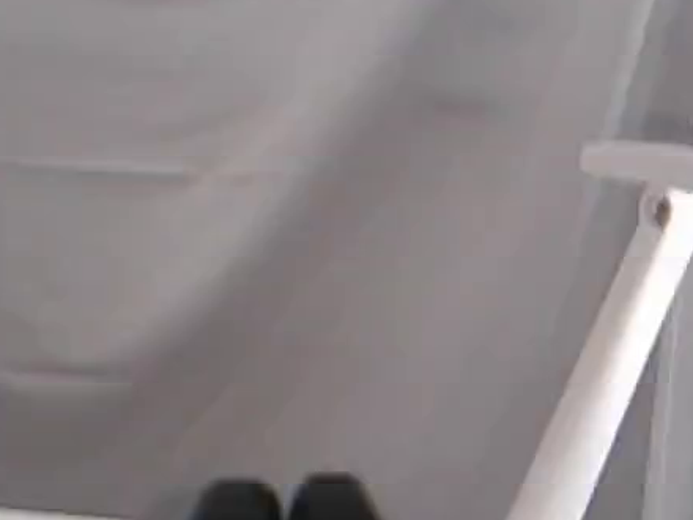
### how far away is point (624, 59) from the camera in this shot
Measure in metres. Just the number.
1.52

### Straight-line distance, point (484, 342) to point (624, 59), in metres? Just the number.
0.35

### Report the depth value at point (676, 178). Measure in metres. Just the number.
0.56

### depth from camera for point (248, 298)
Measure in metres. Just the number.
1.63

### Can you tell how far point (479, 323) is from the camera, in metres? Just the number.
1.62

